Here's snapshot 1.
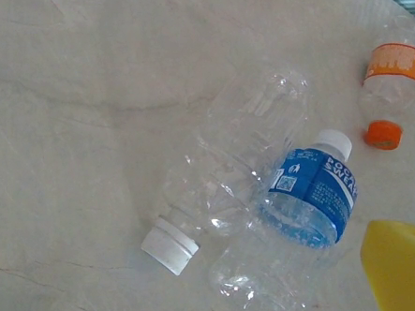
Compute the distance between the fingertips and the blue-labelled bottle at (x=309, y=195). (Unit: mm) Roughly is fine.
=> 182 mm.
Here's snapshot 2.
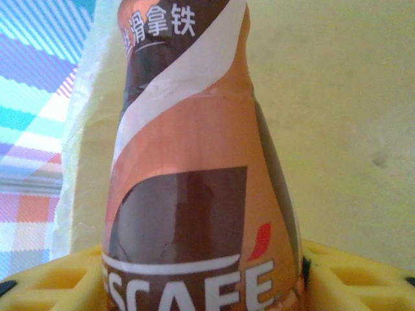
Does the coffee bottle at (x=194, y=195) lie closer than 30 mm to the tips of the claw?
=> No.
